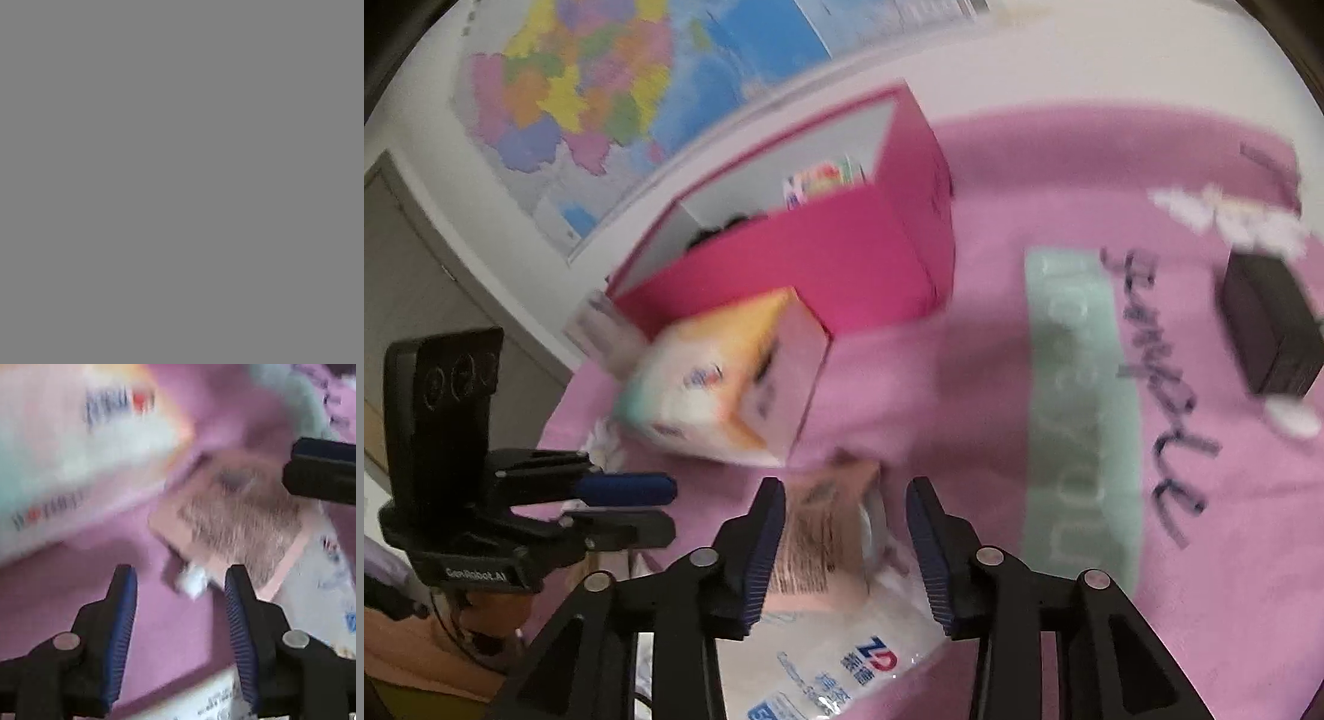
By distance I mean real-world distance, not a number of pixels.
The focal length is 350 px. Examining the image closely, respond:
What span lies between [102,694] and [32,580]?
0.08 meters

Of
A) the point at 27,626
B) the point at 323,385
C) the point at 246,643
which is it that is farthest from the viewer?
the point at 323,385

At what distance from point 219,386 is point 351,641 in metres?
0.18

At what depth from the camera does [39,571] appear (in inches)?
5.54

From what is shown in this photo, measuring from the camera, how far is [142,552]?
160 millimetres

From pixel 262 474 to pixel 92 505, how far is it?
101 mm

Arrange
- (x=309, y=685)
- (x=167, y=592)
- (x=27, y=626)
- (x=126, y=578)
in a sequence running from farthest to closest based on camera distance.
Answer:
(x=167, y=592) > (x=27, y=626) > (x=126, y=578) > (x=309, y=685)

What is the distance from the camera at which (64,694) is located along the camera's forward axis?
0.225 feet

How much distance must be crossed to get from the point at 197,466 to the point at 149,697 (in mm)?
119

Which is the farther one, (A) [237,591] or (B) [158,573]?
(B) [158,573]

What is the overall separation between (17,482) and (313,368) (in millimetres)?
273

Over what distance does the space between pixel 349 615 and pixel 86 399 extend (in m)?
0.18

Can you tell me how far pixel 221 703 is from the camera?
141 millimetres

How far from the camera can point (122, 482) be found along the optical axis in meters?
0.13

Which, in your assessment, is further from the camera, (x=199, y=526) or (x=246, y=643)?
(x=199, y=526)

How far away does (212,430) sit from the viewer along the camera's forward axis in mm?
195

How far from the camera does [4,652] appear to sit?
125 millimetres

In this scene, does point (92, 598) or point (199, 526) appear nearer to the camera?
point (92, 598)

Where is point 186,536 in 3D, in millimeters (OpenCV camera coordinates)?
(4, -3, 168)

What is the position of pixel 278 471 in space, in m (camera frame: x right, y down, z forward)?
(0.059, -0.041, 0.195)

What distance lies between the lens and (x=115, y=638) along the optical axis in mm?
88

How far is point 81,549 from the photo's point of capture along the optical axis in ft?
0.49

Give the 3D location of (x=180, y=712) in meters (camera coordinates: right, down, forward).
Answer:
(0.001, 0.072, 0.135)
